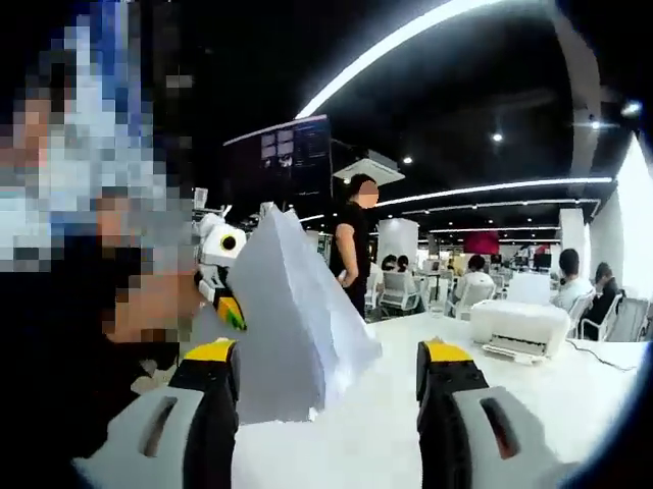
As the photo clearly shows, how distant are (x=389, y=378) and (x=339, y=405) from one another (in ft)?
0.551

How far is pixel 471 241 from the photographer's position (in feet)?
8.605

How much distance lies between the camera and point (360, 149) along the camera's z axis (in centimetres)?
303.2

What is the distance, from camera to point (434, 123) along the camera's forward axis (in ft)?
7.458

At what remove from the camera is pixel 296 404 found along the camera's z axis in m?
0.158

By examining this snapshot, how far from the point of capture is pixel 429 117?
2194 millimetres

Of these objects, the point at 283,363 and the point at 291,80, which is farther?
the point at 291,80

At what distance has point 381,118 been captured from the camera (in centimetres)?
242.4

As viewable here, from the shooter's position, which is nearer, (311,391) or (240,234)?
(311,391)

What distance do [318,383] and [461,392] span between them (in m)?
0.125

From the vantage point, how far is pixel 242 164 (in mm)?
923

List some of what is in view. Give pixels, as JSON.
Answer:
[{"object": "printer", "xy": [520, 326]}, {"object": "person", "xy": [356, 245]}]

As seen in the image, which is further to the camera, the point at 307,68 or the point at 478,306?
the point at 307,68

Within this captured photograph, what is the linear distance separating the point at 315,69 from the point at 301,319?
98.50 inches

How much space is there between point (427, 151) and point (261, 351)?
11.813ft

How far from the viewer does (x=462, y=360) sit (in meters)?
0.076

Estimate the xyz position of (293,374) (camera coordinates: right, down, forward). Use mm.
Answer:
(-30, 113, 167)

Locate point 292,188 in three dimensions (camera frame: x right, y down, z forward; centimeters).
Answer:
(-14.3, -24.3, 85.1)
